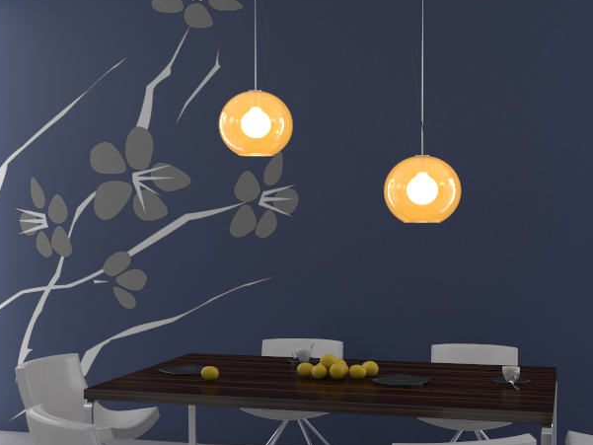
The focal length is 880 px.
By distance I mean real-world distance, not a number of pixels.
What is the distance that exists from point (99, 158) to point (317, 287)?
1826 mm

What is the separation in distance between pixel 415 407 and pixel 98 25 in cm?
397

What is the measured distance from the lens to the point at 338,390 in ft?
12.6

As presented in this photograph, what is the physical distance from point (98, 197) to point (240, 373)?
2.44 meters

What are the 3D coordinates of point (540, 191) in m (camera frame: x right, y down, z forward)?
(1.51, -0.19, 5.36)

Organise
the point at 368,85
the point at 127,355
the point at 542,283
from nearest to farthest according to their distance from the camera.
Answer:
the point at 542,283 < the point at 368,85 < the point at 127,355

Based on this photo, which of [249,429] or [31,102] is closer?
[249,429]

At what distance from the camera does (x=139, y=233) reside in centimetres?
619

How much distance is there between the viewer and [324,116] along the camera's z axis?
5.78 metres

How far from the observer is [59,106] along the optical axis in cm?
638

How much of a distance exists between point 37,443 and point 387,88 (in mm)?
3281

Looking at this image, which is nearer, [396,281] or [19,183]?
[396,281]

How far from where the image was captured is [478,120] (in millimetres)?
5475

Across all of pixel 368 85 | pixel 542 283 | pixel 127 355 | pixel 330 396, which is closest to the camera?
pixel 330 396

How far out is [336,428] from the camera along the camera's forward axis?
5.75 meters

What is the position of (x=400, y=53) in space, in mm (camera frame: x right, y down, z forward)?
(665, -1079, 5629)

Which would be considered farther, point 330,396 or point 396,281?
point 396,281

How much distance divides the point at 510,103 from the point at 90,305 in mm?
3225

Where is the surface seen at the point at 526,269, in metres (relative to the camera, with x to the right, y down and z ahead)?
(1.43, 0.29, 5.38)

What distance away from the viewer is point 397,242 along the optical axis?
5633mm

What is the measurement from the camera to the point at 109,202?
246 inches

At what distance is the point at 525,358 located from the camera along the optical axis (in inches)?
212

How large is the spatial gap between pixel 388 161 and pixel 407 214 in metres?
1.73
